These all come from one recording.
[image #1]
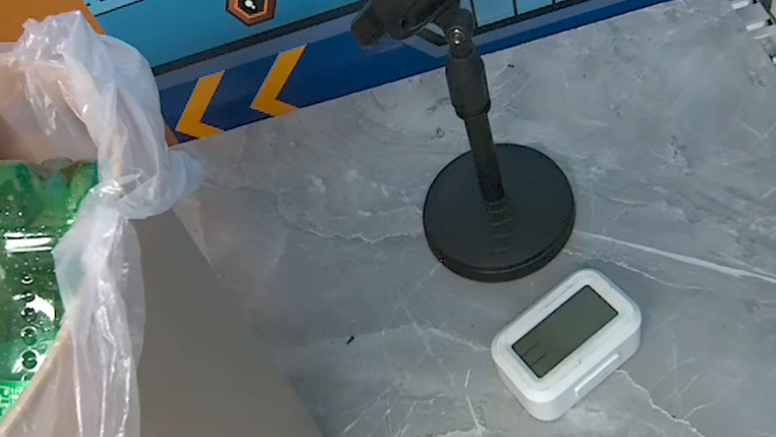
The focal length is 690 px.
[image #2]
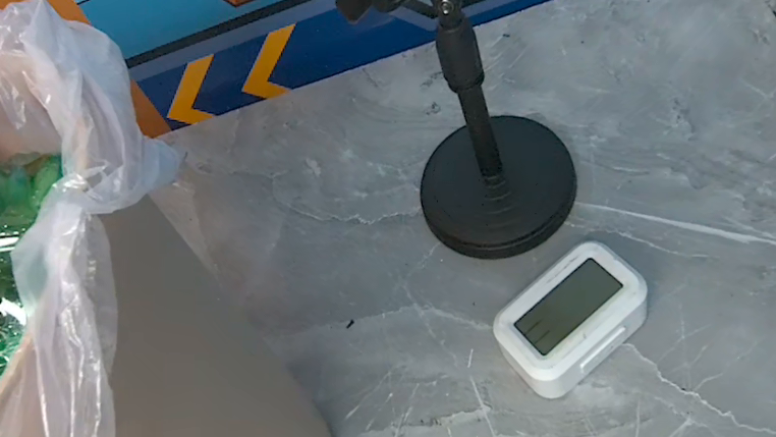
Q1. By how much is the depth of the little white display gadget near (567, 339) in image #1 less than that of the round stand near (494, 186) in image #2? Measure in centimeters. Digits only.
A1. 7.0

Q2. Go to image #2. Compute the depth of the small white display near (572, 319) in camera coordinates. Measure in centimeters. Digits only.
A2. 41.1

